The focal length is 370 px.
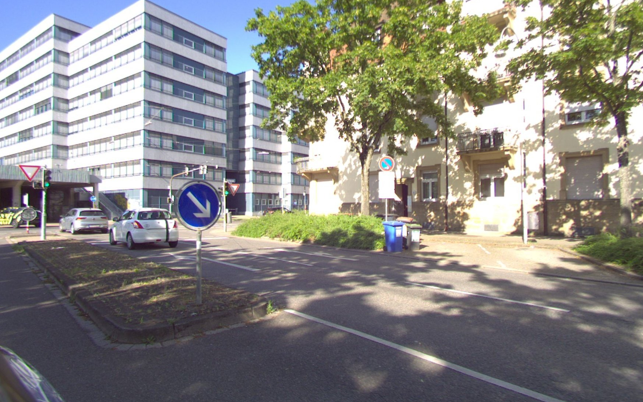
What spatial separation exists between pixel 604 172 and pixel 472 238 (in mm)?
6182

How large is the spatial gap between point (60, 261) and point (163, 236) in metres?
4.26

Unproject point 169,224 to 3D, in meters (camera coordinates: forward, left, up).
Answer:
(13.81, 5.69, -0.85)

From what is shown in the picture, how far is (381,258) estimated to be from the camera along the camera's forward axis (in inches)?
465

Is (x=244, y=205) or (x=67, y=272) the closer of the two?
(x=67, y=272)

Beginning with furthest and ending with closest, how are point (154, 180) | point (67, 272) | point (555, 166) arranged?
point (154, 180), point (555, 166), point (67, 272)

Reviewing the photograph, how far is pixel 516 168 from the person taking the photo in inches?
721

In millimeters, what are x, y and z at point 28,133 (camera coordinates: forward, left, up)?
(65163, 51845, 11613)

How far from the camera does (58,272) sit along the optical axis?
304 inches

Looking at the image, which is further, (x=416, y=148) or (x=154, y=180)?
(x=154, y=180)

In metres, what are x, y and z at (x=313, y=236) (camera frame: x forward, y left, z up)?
(16.02, 0.36, -1.52)

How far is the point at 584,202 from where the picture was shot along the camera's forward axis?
16303mm

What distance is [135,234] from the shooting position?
13.0m

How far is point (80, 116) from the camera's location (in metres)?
58.1

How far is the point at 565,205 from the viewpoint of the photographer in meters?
16.9

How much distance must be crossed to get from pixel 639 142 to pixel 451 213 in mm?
8683

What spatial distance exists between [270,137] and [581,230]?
55395 millimetres

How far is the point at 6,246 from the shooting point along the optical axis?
1516 cm

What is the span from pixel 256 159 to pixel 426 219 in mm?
45346

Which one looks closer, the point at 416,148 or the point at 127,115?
the point at 416,148

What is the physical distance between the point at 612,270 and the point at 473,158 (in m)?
11.7

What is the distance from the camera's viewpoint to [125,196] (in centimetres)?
4995

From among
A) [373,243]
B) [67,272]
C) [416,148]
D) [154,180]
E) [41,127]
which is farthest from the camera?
[41,127]
